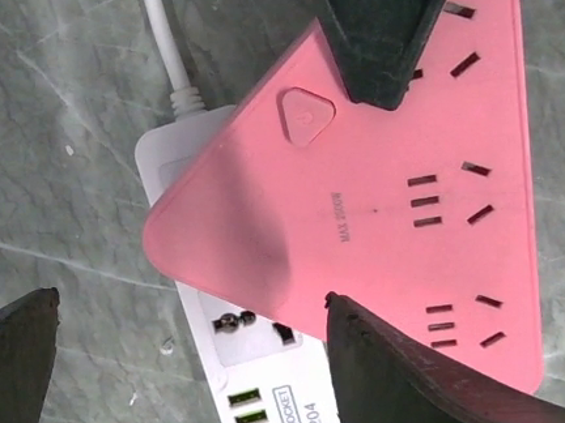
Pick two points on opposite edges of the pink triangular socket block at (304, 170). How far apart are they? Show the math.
True size ≈ 9.6 cm
Endpoints: (178, 178), (530, 156)
Apparent size = √((530 - 178)² + (178 - 156)²) = 353 px
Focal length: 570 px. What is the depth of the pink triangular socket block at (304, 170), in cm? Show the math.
Depth = focal length · true size / apparent size = 570 · 9.6 / 353 = 15.5 cm
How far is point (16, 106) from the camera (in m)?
0.24
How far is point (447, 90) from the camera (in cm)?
14.6
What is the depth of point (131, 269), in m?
0.25
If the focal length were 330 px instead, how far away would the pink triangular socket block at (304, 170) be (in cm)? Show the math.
Depth = focal length · true size / apparent size = 330 · 9.6 / 353 = 9.0 cm
